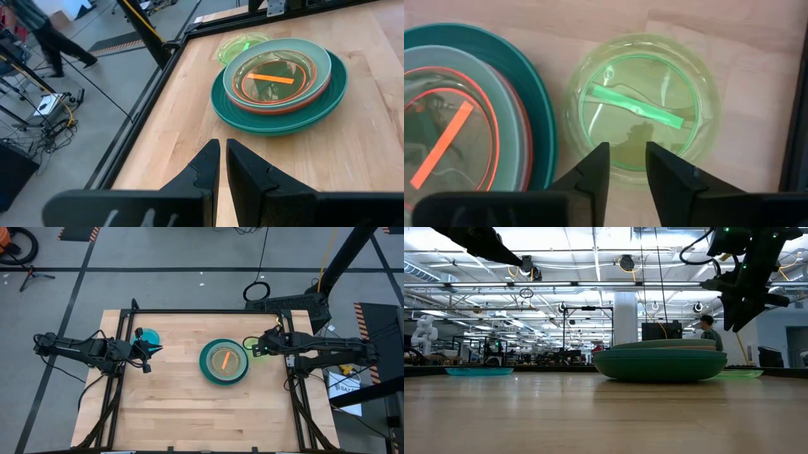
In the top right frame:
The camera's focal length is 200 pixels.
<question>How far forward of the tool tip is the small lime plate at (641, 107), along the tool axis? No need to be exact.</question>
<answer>The small lime plate at (641, 107) is 0.11 m ahead.</answer>
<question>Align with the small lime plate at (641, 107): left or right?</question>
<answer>Right, that's it.</answer>
